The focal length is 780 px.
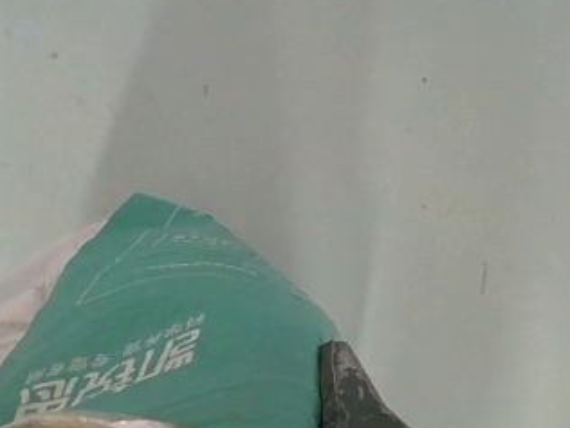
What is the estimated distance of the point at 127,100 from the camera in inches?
21.58

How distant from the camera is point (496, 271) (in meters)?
0.57

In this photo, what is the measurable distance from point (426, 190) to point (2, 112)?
11.80 inches

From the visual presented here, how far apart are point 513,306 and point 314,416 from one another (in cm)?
48.8

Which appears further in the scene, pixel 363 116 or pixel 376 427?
pixel 363 116

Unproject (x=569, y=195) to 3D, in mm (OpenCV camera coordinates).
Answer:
(226, -14, 608)

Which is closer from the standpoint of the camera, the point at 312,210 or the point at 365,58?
the point at 312,210

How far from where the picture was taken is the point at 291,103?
1.896 ft

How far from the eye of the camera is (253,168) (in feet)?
1.81

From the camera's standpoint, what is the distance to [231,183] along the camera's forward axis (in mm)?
543

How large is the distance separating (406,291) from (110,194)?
8.39 inches

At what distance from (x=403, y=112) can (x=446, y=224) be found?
9.4cm

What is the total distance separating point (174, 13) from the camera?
0.58m

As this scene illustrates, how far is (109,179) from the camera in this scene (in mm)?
524

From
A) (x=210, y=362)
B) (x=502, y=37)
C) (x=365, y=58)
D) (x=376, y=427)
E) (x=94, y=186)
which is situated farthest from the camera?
(x=502, y=37)

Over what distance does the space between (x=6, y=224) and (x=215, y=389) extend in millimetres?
421

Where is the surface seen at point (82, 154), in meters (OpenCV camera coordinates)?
(-0.134, -0.039, 0.526)

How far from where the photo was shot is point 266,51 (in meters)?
0.59

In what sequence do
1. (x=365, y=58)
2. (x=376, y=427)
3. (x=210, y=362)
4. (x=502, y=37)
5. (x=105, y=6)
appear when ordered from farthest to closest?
(x=502, y=37), (x=365, y=58), (x=105, y=6), (x=210, y=362), (x=376, y=427)

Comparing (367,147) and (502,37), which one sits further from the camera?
(502,37)

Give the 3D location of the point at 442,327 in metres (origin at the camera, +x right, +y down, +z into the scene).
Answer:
(0.112, 0.081, 0.541)

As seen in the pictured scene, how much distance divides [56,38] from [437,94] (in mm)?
284

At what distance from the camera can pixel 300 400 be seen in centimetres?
10.8
